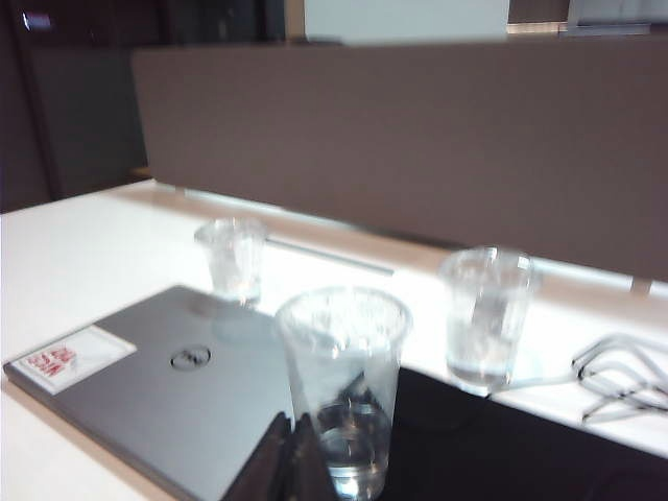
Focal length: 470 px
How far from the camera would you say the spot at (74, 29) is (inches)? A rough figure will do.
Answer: 128 in
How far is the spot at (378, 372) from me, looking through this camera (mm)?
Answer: 300 mm
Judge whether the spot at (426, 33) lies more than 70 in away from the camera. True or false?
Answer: true
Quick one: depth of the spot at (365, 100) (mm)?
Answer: 805 mm
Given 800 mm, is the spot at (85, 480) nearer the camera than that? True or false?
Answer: true
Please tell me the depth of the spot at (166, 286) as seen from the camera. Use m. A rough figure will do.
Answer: 0.70 m
